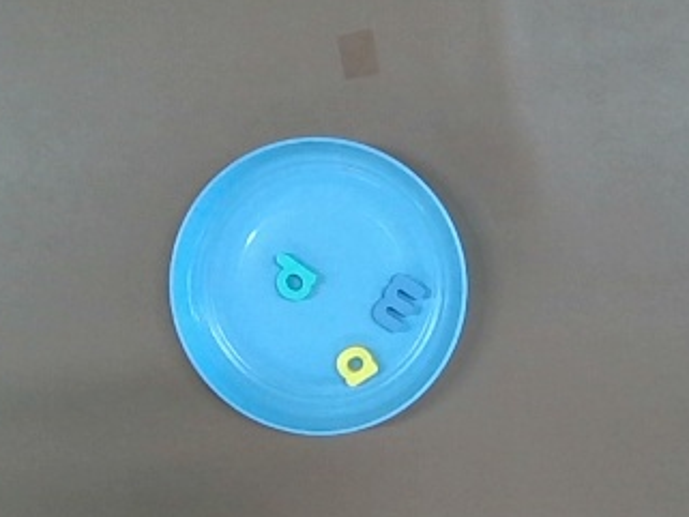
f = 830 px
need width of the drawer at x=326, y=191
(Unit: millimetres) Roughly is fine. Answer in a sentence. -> I can't spot any drawer.
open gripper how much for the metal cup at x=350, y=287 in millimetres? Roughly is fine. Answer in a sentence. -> I can't find the metal cup in this picture.
